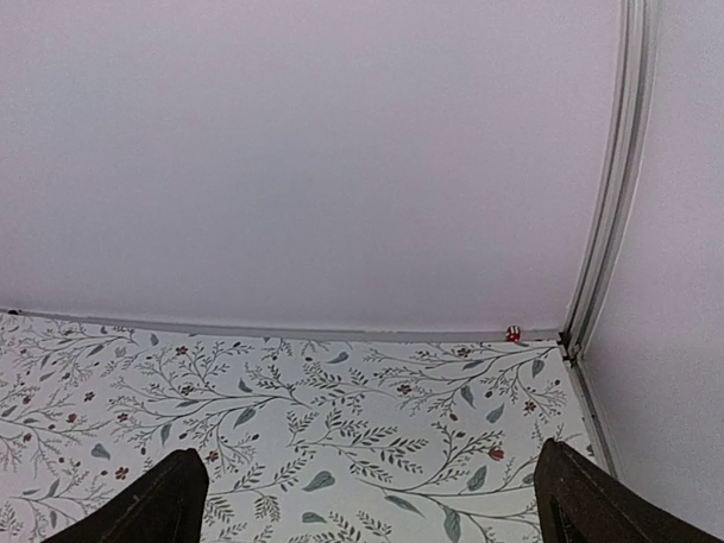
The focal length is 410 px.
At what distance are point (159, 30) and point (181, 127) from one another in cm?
11.6

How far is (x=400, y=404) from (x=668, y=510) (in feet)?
0.992

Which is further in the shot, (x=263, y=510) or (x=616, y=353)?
(x=616, y=353)

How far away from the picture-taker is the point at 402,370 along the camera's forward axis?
46.6 centimetres

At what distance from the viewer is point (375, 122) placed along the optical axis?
39.4 cm

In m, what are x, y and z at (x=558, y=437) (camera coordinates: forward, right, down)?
(0.364, 0.203, 0.173)

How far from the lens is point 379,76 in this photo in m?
0.367

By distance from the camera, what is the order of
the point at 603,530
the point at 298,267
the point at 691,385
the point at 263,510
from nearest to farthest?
the point at 603,530
the point at 691,385
the point at 263,510
the point at 298,267

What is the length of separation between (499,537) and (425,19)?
476 millimetres

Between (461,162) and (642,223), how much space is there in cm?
20.9

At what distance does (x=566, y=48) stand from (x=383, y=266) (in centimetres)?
32.4

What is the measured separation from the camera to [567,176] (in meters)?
0.404

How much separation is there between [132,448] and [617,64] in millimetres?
666

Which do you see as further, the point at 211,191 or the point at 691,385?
the point at 211,191

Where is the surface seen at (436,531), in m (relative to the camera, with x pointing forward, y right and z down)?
(0.298, 0.065, 0.226)

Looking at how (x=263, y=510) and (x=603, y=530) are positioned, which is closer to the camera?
(x=603, y=530)

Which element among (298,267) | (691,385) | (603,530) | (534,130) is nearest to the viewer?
(603,530)

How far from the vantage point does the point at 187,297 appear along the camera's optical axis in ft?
1.765

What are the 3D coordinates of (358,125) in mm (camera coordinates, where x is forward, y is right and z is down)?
(397, -4, -149)

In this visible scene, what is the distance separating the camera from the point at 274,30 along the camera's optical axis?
0.346 m

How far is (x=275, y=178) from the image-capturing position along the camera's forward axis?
435mm

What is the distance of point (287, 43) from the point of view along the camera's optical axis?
1.160ft

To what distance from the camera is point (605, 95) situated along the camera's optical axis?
0.349 m
